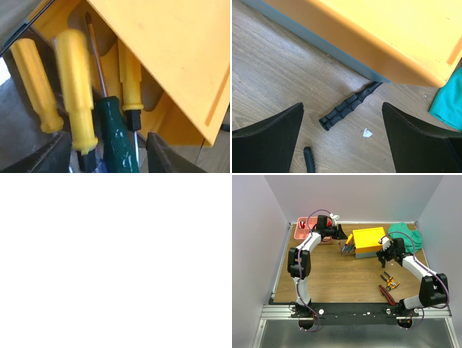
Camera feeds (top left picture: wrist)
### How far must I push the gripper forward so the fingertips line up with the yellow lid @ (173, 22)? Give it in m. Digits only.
0.100

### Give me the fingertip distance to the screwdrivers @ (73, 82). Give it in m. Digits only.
0.051

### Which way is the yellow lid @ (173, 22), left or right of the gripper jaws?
right

